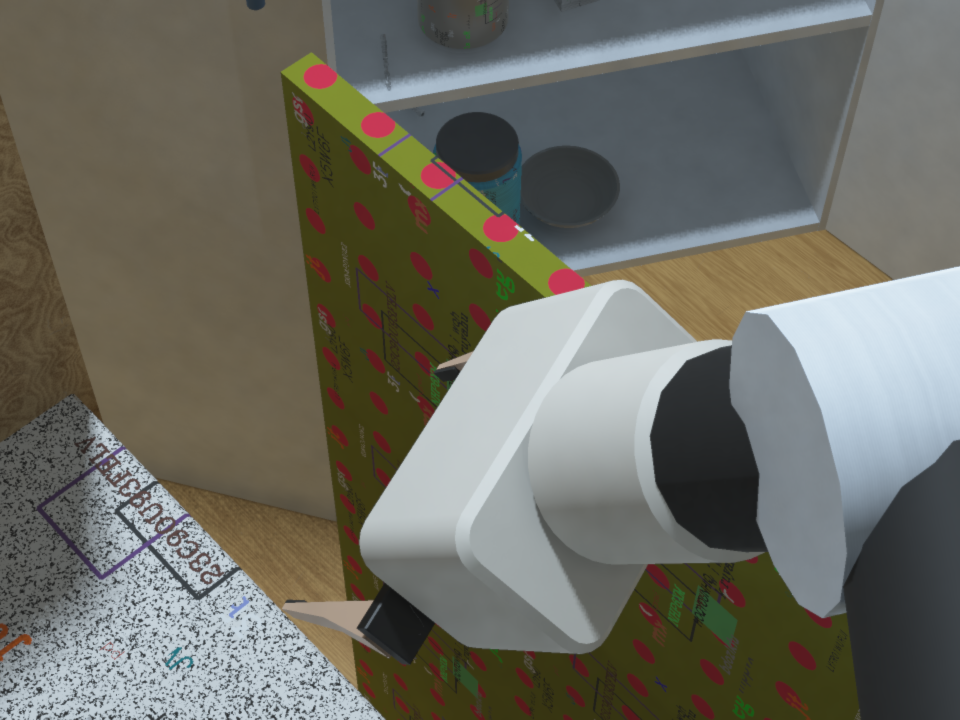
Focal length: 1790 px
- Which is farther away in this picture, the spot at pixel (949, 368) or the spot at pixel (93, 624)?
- The spot at pixel (93, 624).
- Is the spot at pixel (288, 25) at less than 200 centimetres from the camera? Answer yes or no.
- Yes.
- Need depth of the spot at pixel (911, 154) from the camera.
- 163.1 centimetres.
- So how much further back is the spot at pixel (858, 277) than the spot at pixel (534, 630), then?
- 129.1 centimetres.
